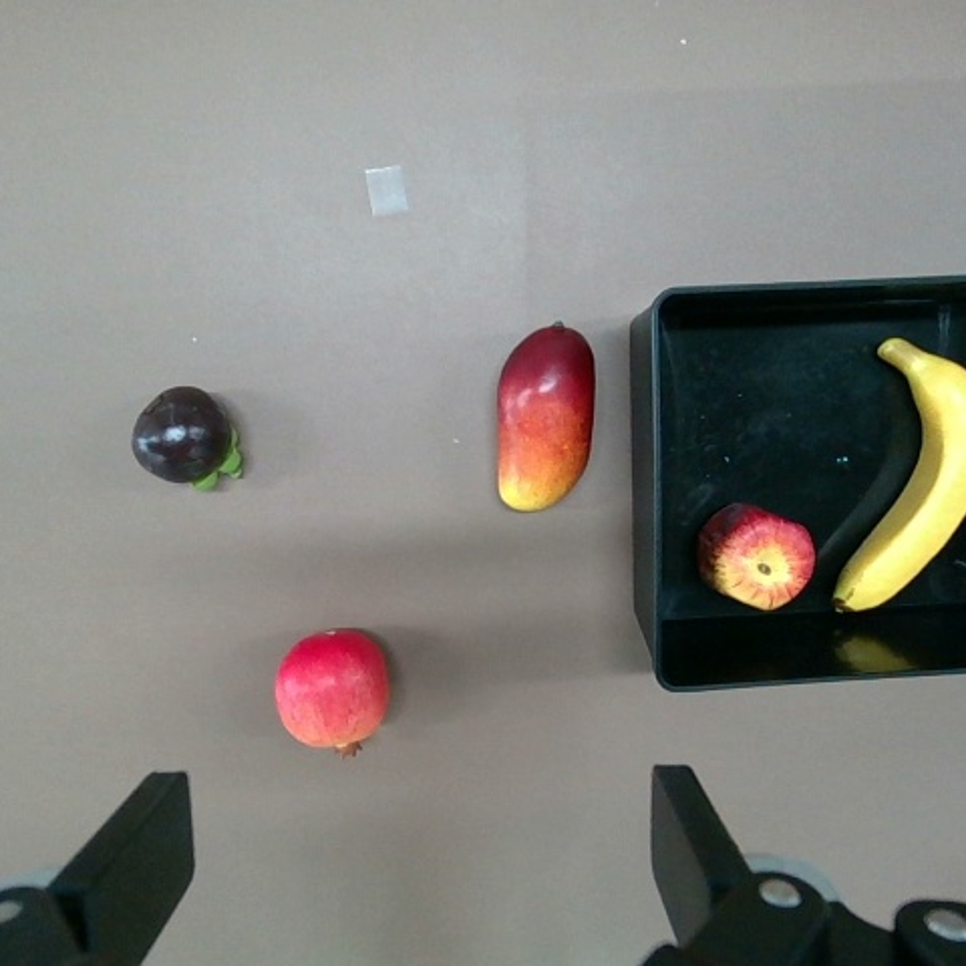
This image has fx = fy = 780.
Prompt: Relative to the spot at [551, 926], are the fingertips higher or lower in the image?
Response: Higher

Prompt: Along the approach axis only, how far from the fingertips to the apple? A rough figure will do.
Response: Approx. 34 centimetres

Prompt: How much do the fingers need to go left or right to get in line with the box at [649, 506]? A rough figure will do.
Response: Right 12 centimetres

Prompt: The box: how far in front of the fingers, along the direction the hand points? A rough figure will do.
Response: Approx. 32 centimetres

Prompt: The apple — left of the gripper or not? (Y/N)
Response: N

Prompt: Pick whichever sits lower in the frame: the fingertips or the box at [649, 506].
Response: The fingertips

